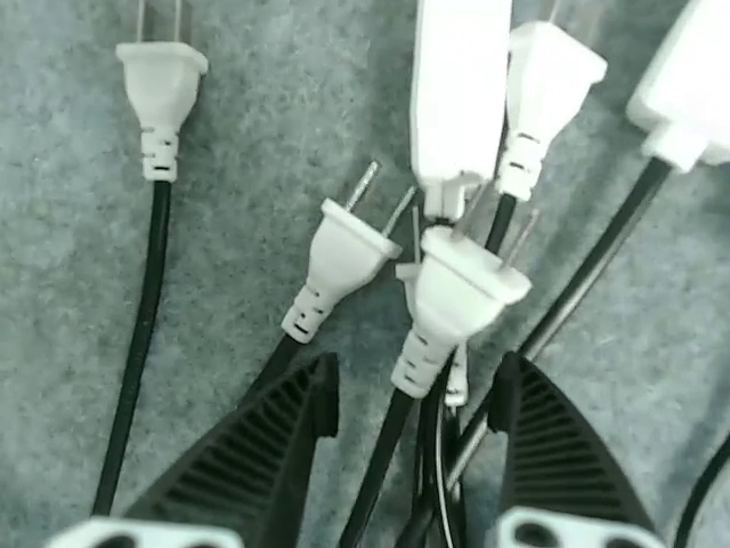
the surface at (568, 457) or the surface at (476, 525) nearer to camera Answer: surface at (568, 457)
Find the real distance, not the image one, between the surface at (476, 525) and the surface at (159, 71). Report lengths in centimeters. Digits only. Answer: 15.7
distance camera the surface at (499, 346)
Report lengths in centimeters. Digits only. Answer: 14.0
Relative to the surface at (475, 97), how far back does the surface at (89, 354) sit in centimeters? Digits only. Answer: 4.8
depth check: the surface at (536, 131) beyond the surface at (159, 71)? Write 1 for yes and 0 for no. Answer: 0
Please determine how far apart the surface at (475, 97) and the surface at (499, 346) are. Report lengths in centimeters. Digits only. Answer: 6.5
Any idea how far the surface at (568, 457) is from the surface at (536, 131) in centimeters? Digits only. Answer: 7.5
